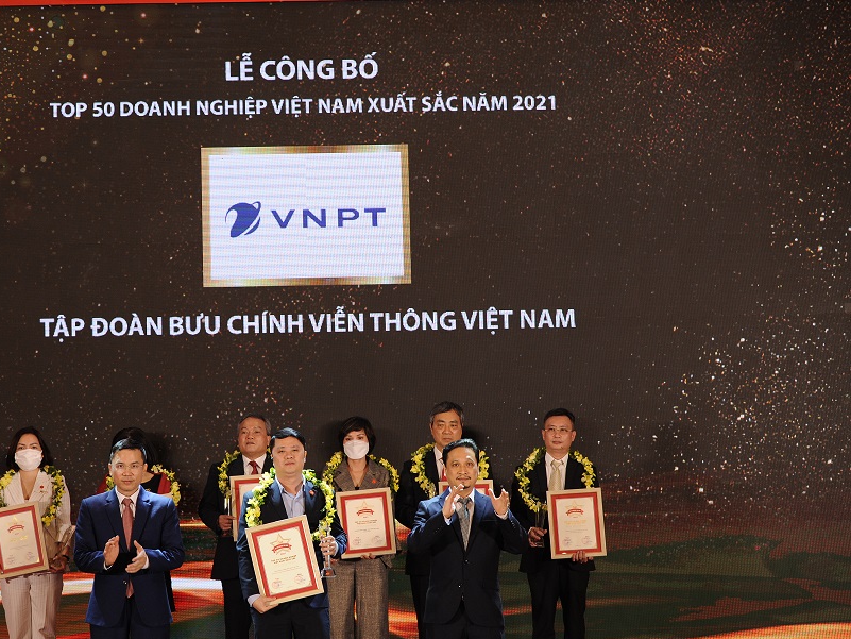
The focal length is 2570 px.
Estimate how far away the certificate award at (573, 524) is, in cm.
1498.0
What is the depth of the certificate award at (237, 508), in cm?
1498.0
